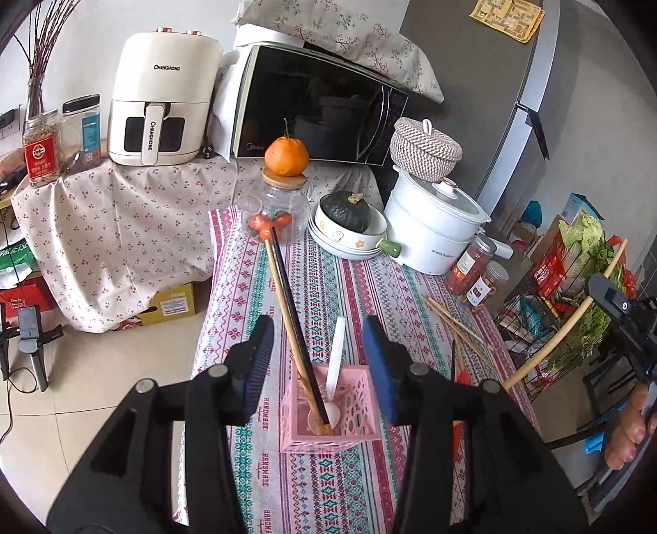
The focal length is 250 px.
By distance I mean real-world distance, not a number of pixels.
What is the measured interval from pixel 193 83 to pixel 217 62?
3.07 inches

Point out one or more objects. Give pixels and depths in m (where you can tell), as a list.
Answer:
- wooden chopstick (283, 306): 0.195 m
- pink lattice holder (329, 407): 0.232 m
- white pot (435, 230): 0.467 m
- white spoon (336, 362)
- squash (346, 211): 0.467 m
- wire vegetable rack (575, 287)

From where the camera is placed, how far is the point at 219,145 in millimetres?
508

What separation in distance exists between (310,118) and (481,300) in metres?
0.549

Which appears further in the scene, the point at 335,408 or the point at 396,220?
the point at 396,220

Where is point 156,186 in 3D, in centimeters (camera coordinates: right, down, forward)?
(-33.9, -15.3, 44.0)

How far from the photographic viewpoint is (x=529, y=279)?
497 millimetres

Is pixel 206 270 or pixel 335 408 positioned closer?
pixel 335 408

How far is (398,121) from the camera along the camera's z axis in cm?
48.4

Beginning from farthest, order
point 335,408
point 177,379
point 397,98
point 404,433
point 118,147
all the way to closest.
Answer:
point 397,98 → point 177,379 → point 118,147 → point 404,433 → point 335,408

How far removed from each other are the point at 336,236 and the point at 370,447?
358mm

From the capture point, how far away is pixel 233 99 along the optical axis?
414 mm

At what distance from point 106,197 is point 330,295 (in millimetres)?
498

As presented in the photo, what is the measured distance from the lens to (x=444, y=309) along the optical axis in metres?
0.461

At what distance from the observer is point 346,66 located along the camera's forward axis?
43.6 cm

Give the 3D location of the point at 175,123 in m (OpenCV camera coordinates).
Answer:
(-0.282, -0.270, 0.393)

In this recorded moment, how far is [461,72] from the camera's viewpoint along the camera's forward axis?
21.57 inches

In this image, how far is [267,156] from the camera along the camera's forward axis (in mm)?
414
